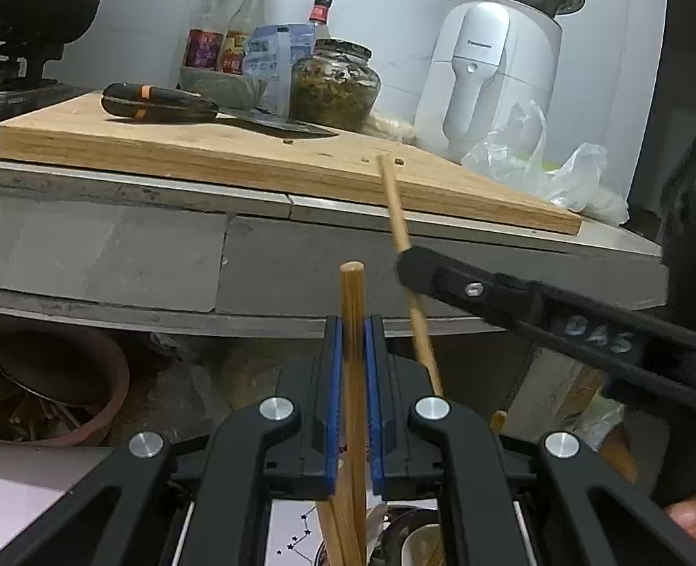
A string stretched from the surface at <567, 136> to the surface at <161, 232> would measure 1153mm.
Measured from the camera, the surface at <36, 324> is 481mm away.
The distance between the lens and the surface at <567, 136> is 1016mm.
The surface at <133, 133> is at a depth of 189mm.
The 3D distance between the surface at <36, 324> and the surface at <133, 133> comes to 469mm.
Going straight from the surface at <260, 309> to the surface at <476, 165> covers 363mm.
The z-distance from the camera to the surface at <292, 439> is 75mm.
